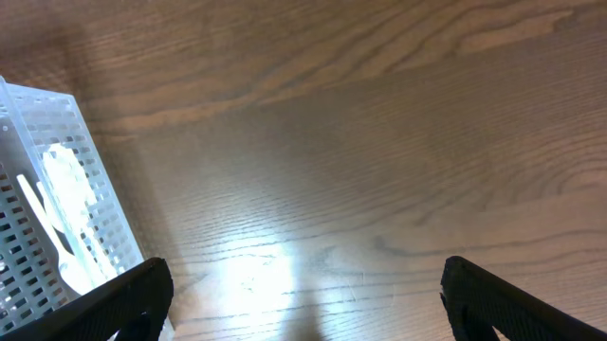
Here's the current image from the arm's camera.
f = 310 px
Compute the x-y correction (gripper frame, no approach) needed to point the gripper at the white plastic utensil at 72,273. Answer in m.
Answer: 0.277m to the left, 0.197m down
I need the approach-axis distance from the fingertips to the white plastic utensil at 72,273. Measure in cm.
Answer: 20.9cm
